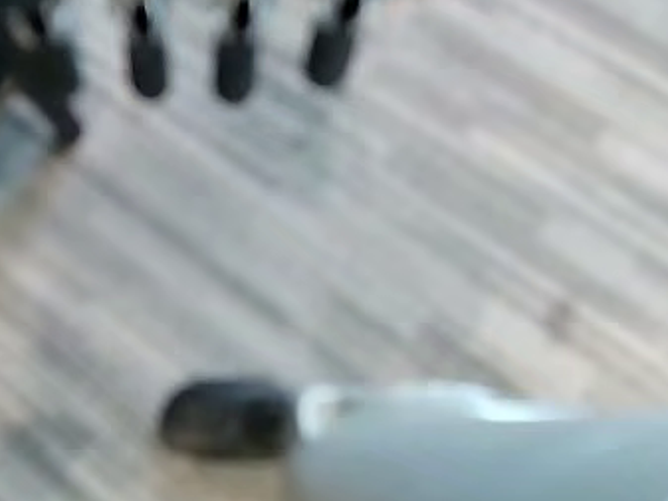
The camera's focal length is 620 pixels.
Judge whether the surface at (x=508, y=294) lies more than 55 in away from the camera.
No.
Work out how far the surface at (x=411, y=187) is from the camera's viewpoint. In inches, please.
The depth is 26.4 in.
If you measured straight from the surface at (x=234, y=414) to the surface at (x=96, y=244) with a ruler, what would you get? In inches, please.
8.4 in or so.
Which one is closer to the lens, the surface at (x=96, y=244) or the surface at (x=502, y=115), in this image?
The surface at (x=96, y=244) is closest.
